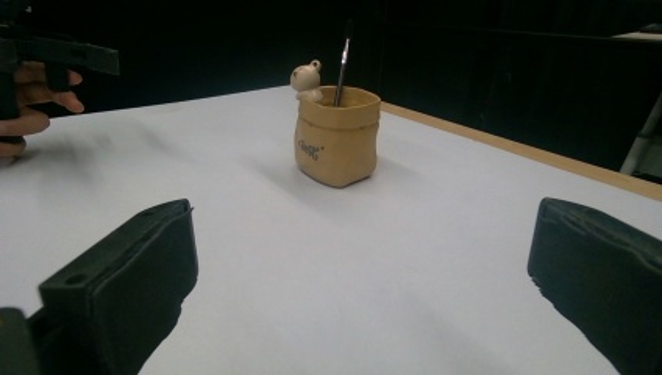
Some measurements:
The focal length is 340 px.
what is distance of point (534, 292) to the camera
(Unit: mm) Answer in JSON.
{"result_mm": 207}
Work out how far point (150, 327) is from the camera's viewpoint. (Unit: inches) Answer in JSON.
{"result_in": 2.7}
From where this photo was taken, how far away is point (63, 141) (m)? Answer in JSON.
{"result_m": 0.411}
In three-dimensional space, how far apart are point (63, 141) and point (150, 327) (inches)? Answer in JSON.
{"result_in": 18.0}
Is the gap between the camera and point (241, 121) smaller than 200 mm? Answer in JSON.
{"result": false}
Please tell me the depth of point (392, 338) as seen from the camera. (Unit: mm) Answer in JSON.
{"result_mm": 178}
